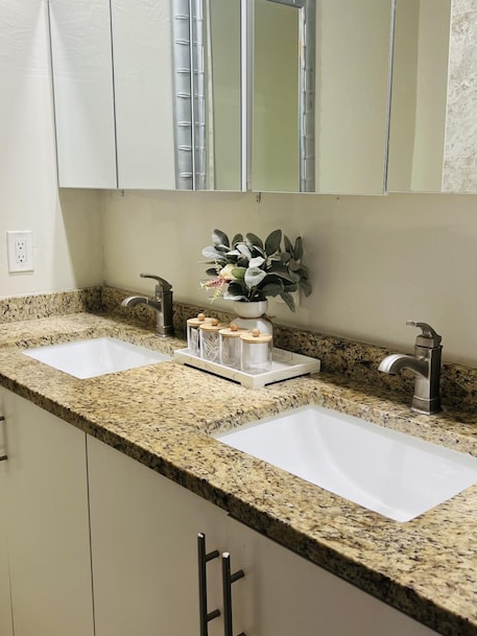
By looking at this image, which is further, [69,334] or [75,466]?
[69,334]

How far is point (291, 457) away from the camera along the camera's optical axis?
1.36m

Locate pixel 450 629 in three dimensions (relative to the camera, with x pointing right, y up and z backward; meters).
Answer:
(0.22, -0.32, -0.71)

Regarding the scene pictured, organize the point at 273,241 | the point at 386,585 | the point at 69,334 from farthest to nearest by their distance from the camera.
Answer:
the point at 69,334
the point at 273,241
the point at 386,585

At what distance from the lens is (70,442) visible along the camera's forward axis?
139cm

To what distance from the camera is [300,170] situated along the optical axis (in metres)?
1.34

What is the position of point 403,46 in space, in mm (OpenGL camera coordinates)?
(278, 457, -1151)

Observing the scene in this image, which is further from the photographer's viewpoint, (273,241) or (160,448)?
(273,241)

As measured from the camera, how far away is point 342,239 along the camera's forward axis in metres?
1.55

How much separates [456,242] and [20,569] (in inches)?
49.8

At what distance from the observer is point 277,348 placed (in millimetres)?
1708

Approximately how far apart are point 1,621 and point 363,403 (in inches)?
46.2

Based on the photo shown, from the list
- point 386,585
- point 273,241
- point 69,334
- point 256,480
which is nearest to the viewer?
point 386,585

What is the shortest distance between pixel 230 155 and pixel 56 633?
1123mm

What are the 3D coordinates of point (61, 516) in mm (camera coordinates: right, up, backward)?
(-375, -419, -1475)

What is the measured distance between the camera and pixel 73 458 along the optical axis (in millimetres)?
1393

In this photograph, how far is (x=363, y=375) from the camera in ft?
4.97

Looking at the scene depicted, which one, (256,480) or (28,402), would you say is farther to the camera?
(28,402)

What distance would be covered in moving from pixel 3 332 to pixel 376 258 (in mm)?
1126

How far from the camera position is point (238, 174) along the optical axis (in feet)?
4.86

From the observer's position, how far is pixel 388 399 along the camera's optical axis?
4.55 ft

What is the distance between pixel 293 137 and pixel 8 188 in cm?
110

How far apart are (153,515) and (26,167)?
134cm
